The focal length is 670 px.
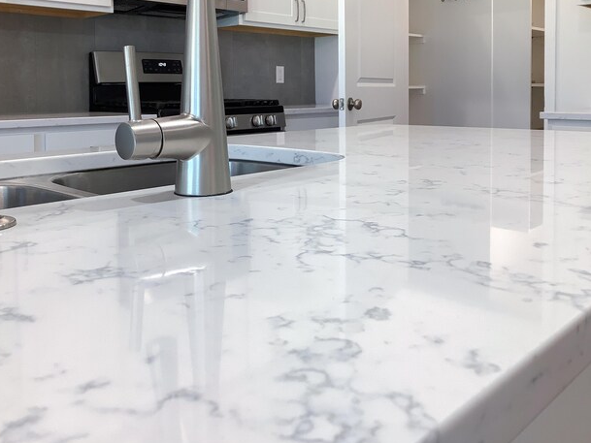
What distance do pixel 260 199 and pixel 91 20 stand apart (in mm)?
2819

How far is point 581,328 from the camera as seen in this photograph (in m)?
0.39

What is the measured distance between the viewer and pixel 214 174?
813 mm

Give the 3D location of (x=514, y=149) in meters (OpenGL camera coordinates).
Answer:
(0.41, 0.13, -1.24)

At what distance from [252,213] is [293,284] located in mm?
262

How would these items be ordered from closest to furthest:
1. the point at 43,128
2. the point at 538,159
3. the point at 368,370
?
the point at 368,370, the point at 538,159, the point at 43,128

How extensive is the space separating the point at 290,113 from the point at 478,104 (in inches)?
72.2

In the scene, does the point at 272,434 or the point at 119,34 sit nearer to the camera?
the point at 272,434

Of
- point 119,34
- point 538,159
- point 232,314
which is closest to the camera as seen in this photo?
point 232,314

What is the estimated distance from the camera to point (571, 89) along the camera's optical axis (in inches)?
131

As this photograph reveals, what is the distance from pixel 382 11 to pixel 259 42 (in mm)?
756

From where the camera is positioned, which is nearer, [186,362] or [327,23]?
[186,362]

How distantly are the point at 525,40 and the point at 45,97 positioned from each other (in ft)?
10.3

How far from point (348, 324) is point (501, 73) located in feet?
15.3

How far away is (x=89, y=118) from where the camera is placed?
266 cm

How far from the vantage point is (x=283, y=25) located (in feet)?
12.0

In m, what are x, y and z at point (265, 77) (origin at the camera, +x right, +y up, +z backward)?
(-0.18, 0.89, -4.11)

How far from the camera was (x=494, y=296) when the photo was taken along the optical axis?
0.43 metres

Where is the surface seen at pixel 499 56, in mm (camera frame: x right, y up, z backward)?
(1429, 1157, -4685)

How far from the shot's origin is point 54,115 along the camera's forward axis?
281cm

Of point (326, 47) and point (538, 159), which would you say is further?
point (326, 47)

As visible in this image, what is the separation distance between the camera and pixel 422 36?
5005 millimetres

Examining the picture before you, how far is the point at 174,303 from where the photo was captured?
43 cm
